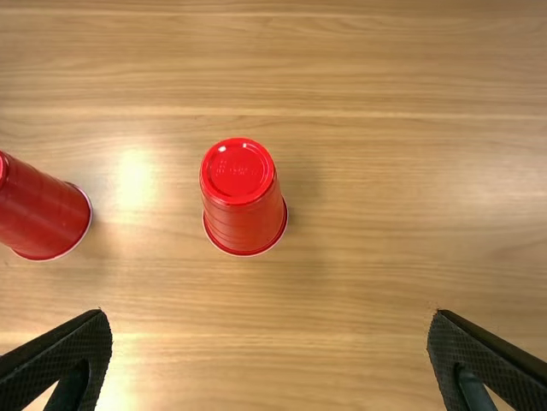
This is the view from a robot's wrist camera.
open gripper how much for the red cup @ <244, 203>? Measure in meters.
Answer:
0.069 meters
